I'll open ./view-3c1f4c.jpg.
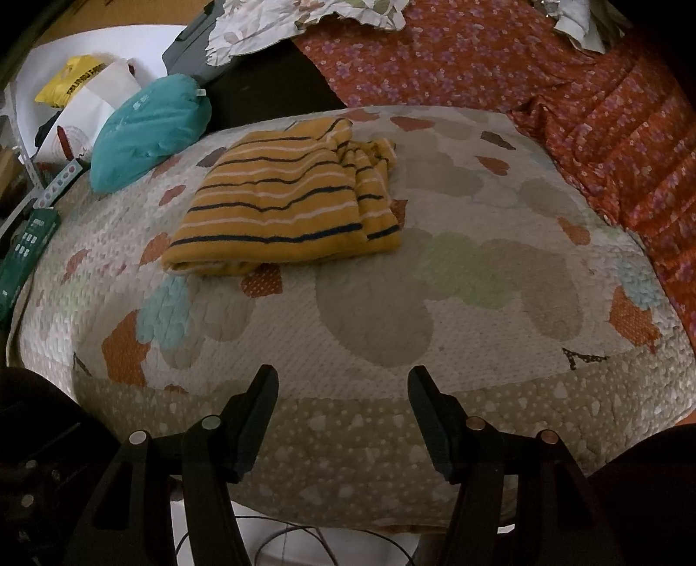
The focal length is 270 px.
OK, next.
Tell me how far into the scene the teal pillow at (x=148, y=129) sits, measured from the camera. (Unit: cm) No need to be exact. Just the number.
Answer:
40
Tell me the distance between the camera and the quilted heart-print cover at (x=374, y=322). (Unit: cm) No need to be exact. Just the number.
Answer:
20
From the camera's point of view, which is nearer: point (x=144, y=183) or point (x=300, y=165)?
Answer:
point (x=300, y=165)
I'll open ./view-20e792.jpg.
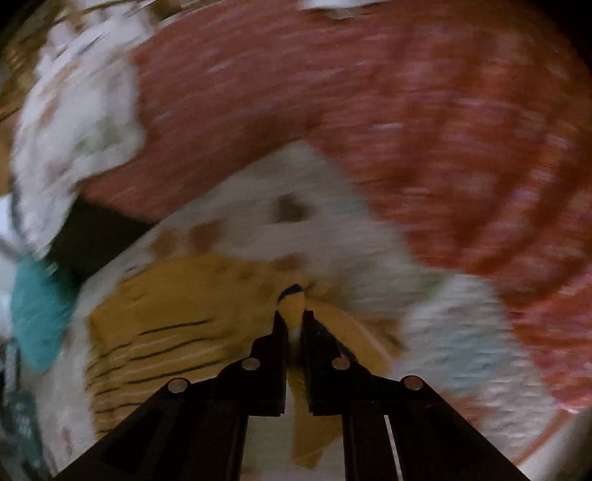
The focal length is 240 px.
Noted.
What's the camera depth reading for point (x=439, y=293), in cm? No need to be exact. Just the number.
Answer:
26
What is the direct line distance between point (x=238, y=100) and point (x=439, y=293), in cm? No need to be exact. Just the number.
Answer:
44
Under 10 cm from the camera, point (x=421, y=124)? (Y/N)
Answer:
N
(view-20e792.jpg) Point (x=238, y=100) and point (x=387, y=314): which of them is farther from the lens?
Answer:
point (x=238, y=100)
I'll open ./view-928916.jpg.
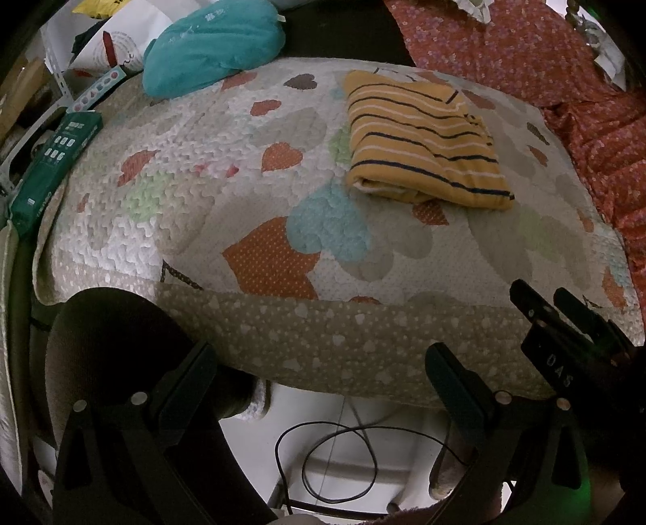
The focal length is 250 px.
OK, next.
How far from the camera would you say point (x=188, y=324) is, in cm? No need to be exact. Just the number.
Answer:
24
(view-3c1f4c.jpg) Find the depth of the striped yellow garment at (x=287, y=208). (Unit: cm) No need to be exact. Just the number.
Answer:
22
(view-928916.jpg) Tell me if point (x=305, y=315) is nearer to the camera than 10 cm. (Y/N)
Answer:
N
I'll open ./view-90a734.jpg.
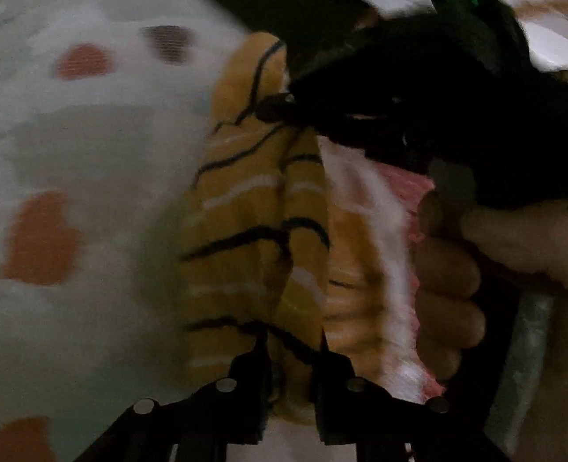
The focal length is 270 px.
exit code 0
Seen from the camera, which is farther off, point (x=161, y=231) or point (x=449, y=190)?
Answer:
point (x=161, y=231)
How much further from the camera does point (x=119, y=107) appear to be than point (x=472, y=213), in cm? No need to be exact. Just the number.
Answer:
11
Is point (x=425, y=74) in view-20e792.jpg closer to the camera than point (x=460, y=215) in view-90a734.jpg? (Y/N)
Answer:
N
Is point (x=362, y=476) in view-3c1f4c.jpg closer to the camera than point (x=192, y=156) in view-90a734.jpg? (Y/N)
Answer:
Y
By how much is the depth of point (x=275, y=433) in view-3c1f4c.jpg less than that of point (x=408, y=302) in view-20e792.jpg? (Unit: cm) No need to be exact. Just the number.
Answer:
10
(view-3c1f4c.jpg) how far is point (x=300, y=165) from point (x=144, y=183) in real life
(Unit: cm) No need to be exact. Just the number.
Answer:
48
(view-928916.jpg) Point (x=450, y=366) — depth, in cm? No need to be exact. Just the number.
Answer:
8
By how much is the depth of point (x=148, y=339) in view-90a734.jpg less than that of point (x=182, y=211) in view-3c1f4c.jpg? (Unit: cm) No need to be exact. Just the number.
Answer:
18
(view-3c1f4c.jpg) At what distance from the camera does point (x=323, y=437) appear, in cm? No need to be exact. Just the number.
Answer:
16
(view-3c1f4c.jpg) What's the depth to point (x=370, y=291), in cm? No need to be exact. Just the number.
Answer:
22
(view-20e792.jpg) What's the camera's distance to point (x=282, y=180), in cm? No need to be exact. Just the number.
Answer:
42
